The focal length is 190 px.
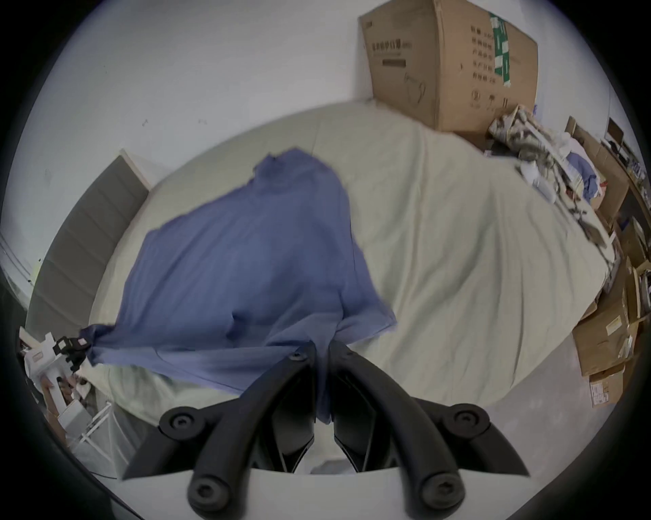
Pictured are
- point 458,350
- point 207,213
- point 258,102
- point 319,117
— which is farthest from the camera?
point 258,102

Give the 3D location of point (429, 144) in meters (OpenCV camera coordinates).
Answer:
(0.276, -0.310, 0.403)

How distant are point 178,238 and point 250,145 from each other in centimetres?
48.1

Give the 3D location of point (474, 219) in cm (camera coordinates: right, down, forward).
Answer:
(25.1, -6.8, 25.8)

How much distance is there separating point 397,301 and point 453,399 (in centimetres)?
14.0

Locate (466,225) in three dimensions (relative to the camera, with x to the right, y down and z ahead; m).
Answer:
(0.228, -0.056, 0.255)

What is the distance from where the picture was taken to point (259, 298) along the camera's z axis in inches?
9.93

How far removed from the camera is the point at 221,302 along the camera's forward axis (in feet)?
0.855

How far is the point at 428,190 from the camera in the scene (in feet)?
1.013

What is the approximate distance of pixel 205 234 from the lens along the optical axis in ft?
1.162

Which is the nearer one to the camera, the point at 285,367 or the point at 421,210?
the point at 285,367

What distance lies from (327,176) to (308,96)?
2.581 feet

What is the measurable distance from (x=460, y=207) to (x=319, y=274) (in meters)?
0.269

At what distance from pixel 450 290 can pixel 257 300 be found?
0.257 m

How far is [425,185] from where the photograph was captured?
317 mm

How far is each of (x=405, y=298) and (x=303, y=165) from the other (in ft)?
1.169

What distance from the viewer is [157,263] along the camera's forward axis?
356 mm

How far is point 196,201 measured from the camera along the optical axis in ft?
1.577

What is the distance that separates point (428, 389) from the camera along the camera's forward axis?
0.161m

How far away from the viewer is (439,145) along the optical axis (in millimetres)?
395

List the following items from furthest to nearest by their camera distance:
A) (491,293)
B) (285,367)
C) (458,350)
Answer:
1. (491,293)
2. (458,350)
3. (285,367)

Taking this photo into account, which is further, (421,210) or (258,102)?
(258,102)

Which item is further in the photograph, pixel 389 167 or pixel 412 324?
pixel 389 167
